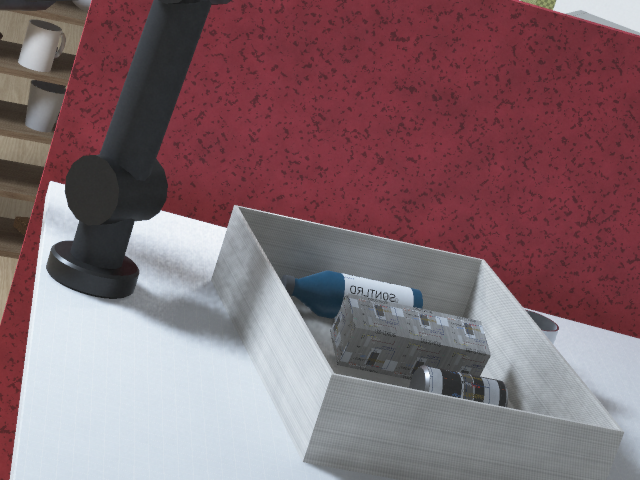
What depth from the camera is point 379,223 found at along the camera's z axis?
368.9 centimetres

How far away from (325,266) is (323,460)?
2.010 ft

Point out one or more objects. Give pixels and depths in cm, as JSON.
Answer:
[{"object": "box", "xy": [405, 339], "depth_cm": 312.0}]

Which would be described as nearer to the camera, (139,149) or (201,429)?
(201,429)

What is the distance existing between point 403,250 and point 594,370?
14.23 inches

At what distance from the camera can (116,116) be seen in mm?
3068

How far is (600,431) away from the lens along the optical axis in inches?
112.63

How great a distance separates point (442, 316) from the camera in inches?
125.66

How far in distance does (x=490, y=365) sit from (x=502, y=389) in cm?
24.5

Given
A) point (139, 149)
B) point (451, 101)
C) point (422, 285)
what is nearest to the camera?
point (139, 149)

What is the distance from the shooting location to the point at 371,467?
2.80 meters

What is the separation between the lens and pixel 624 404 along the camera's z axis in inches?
132.23

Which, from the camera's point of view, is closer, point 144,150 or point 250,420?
point 250,420

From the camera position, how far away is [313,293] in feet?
10.73

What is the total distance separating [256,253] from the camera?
3.13 meters

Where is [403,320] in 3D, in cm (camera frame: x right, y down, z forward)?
(11.6, 11.2, 314.9)

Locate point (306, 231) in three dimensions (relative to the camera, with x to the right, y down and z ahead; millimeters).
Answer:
(-20, -12, 3323)

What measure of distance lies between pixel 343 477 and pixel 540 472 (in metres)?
0.27
